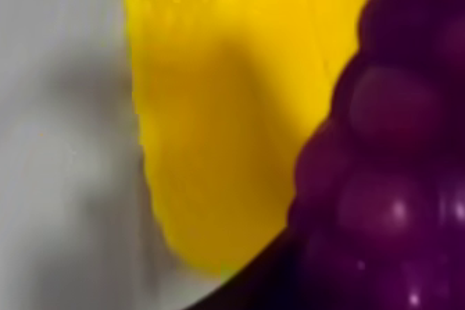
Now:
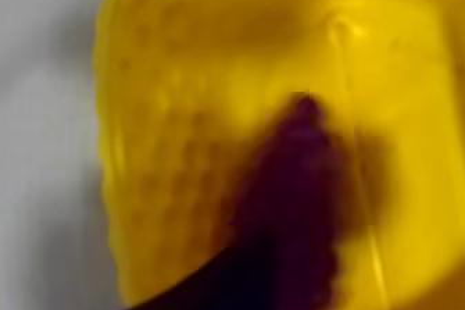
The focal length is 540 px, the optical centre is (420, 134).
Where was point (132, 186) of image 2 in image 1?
[148, 63]
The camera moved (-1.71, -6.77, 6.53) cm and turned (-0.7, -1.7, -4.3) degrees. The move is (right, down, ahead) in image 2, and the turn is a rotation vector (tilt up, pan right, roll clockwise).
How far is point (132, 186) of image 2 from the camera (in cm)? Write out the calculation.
Same point in image 1: (148, 63)
Lens distortion: too large to triangulate
Estimated depth ≈ 18.0 cm
